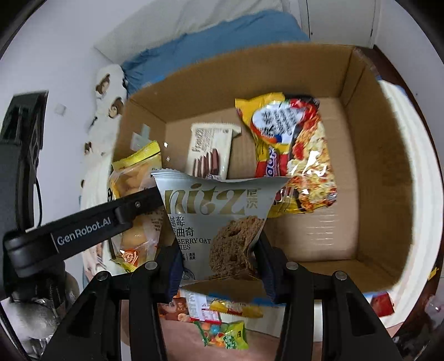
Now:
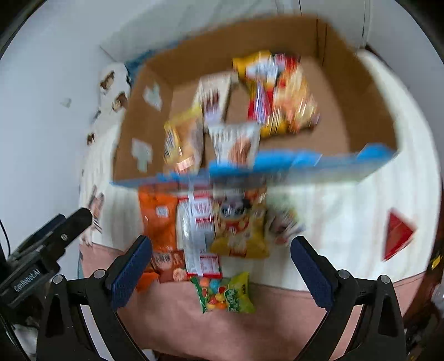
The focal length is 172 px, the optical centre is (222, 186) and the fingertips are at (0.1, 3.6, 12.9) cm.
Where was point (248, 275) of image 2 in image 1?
[243, 324]
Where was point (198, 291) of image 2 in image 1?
[200, 331]
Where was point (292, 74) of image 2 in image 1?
[311, 135]
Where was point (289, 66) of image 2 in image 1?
[308, 121]
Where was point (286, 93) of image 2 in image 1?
[303, 162]
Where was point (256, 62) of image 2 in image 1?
[266, 111]
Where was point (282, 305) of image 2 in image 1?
[271, 345]
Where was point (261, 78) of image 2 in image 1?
[272, 136]
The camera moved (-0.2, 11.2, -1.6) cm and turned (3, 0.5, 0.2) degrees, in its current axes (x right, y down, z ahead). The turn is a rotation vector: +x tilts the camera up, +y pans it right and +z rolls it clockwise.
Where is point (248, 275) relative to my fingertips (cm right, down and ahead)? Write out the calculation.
In image 1: (243, 324)
Lens distortion: too large to triangulate
Depth: about 21.2 cm
Right of the camera: about 3.6 cm
Down from the camera: about 12.1 cm
From the fingertips = (right, down, depth) - fingertips = (3.6, 12.1, 21.2) - (0.1, 3.6, 12.9) = (3.5, 8.5, 8.3) cm
Would the fingertips close on that exact spot? no
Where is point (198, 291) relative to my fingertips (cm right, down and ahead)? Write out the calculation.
In image 1: (200, 331)
Lens distortion: too large to triangulate
Depth: about 23.5 cm
Right of the camera: about -3.8 cm
Down from the camera: about 16.5 cm
From the fingertips = (right, down, depth) - fingertips = (-3.8, 16.5, 23.5) - (0.1, 3.6, 12.9) = (-3.9, 12.9, 10.6) cm
Would the fingertips close on that exact spot? no
